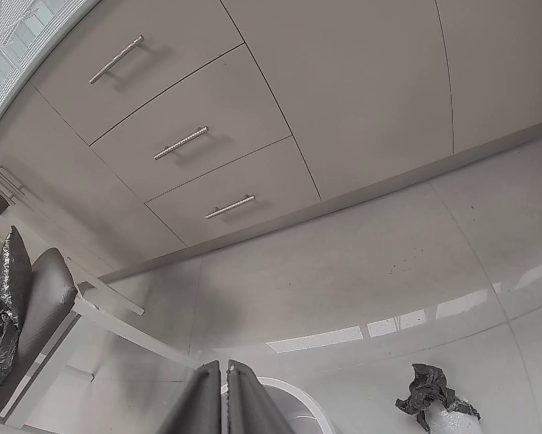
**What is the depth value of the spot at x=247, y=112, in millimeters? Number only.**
540

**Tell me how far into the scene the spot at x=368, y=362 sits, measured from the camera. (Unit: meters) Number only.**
0.519

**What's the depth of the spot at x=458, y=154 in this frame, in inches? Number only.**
26.9

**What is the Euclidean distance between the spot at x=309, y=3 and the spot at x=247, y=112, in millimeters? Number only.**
243

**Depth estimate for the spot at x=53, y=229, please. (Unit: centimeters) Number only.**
75.2

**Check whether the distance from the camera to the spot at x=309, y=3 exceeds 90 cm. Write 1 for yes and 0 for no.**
0

